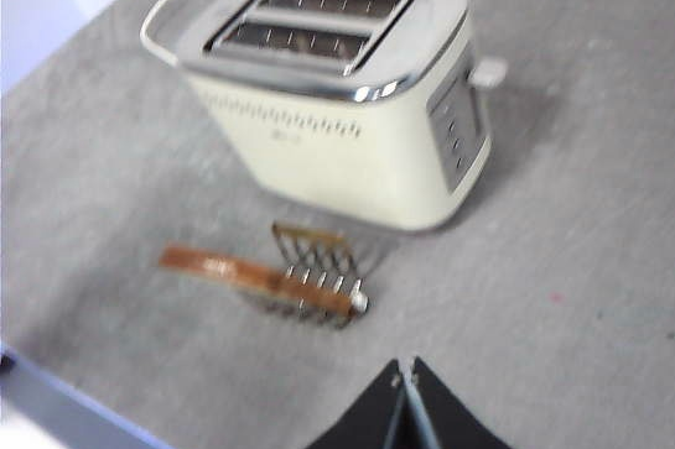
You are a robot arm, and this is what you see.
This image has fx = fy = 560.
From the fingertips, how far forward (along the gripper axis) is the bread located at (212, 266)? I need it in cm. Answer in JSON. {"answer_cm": 26.1}
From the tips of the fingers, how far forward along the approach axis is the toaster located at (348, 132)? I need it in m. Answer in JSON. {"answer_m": 0.332}
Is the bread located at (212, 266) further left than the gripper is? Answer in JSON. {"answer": true}
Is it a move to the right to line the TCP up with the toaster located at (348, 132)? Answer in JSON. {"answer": false}
